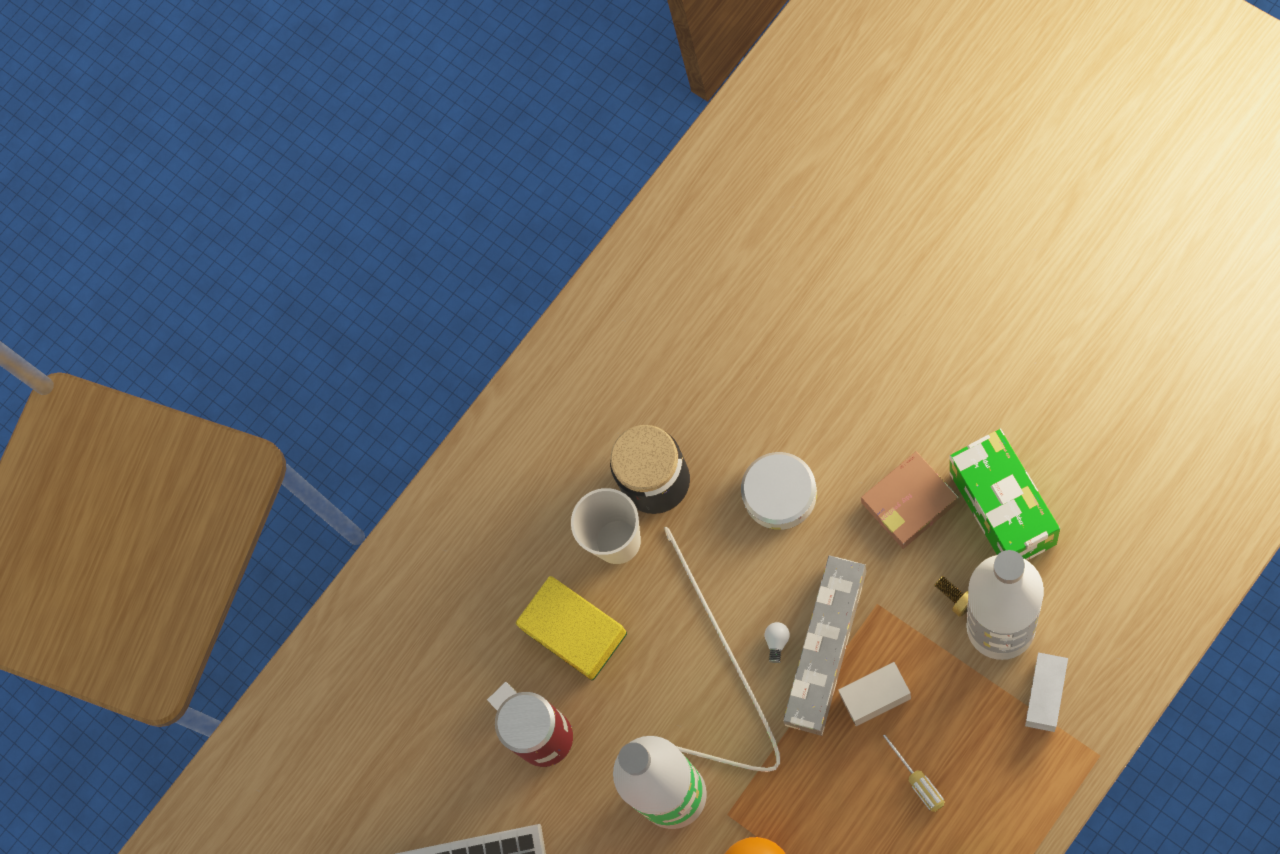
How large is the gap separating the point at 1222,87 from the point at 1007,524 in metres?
0.62

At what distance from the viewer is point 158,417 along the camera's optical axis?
9.829ft

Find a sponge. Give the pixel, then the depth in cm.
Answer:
(571,628), 228.9 cm

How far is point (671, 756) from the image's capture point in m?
2.06

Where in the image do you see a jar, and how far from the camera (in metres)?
(650, 469), 2.261 metres

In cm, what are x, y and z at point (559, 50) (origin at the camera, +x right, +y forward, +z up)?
(-14.3, 359.7, 66.7)

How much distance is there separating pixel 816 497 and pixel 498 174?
1.40m

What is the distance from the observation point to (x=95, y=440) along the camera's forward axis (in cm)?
300.0

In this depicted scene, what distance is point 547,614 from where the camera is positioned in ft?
7.54

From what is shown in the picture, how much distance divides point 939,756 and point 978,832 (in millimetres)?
91

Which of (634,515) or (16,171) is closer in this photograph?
(634,515)

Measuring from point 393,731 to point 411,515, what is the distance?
0.837 ft

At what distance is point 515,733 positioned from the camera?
217.8 centimetres

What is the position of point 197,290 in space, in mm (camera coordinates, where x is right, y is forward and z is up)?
(-776, 3561, 239)

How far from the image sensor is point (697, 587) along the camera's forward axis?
91.17 inches

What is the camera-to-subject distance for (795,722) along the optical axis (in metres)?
2.22

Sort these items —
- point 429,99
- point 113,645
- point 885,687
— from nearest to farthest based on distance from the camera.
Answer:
1. point 885,687
2. point 113,645
3. point 429,99

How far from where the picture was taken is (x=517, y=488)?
2.39m

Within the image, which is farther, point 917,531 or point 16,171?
point 16,171
